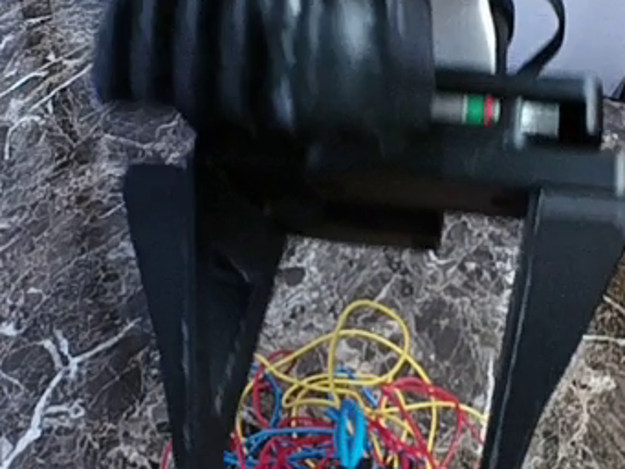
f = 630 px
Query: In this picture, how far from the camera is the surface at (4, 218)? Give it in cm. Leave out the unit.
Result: 38.8
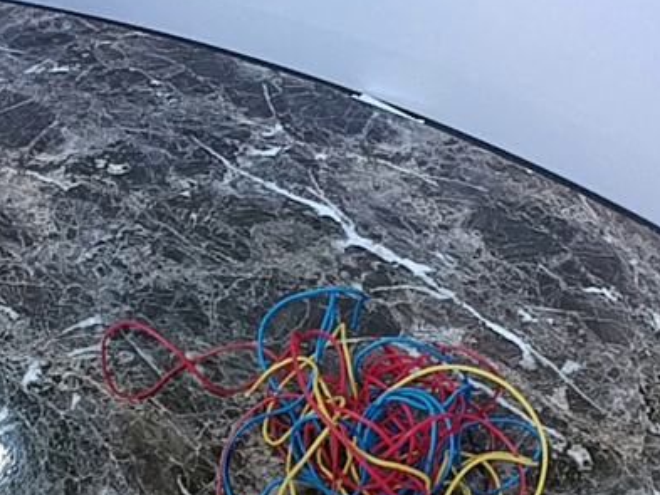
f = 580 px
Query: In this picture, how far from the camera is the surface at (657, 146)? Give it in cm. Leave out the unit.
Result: 41.1
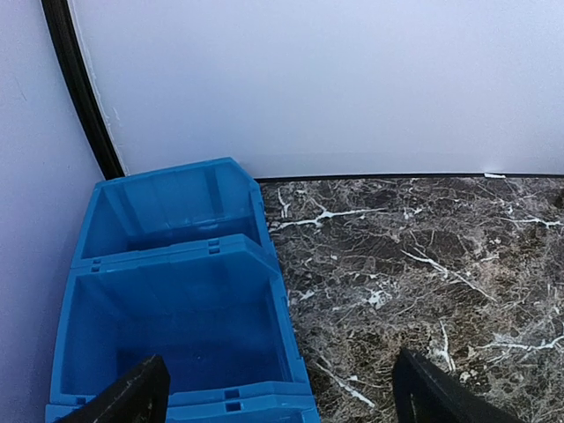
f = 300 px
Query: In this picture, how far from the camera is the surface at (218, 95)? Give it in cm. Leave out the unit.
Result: 45.5
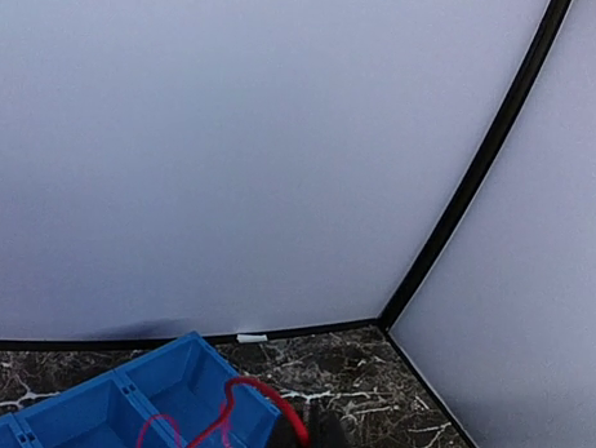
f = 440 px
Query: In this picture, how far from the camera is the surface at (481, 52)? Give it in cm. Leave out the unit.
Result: 70.5
